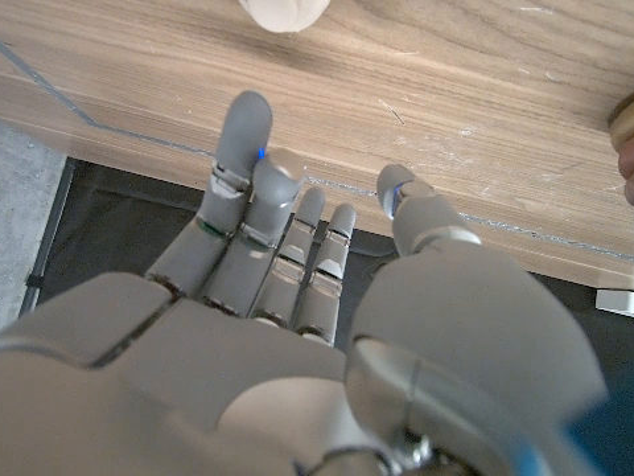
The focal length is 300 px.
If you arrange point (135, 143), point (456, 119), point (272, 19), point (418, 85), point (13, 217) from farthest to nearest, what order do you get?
point (13, 217), point (135, 143), point (456, 119), point (418, 85), point (272, 19)

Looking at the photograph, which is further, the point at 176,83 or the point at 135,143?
the point at 135,143

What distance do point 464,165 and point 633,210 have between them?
0.184m

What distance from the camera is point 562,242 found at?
482 mm

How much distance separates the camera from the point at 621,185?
0.290 m

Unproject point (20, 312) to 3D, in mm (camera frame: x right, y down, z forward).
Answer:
(-660, 153, 598)

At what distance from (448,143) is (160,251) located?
598 mm

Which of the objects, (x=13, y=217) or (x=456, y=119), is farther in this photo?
(x=13, y=217)

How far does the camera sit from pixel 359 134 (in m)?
0.289

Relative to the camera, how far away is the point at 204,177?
54.3 cm

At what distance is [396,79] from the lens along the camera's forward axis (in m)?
0.212

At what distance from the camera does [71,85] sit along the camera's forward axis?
0.998ft

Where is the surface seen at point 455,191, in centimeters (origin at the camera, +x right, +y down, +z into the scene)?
(16.5, -5.2, 37.4)

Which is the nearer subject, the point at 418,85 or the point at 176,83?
the point at 418,85

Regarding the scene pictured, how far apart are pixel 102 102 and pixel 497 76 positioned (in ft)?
1.281

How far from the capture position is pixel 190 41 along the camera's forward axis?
0.211 metres

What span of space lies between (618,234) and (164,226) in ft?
2.493

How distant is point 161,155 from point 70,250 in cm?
36.7

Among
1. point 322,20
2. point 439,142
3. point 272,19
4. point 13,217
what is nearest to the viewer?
point 272,19

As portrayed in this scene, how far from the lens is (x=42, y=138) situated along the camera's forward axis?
51.3 centimetres

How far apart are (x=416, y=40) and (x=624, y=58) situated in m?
0.103

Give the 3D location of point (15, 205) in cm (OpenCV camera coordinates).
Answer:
(-59.8, -5.9, 53.7)

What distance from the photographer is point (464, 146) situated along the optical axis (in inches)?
10.86
